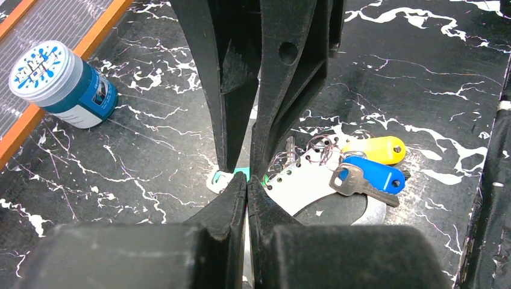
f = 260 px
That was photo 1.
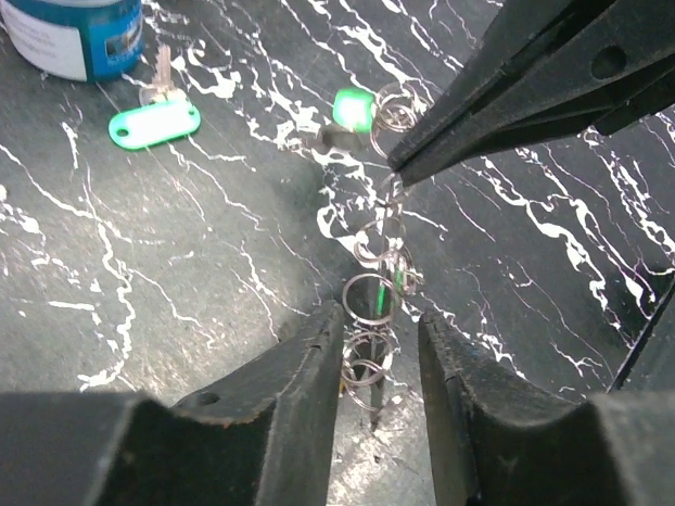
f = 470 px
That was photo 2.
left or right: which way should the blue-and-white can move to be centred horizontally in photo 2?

Right

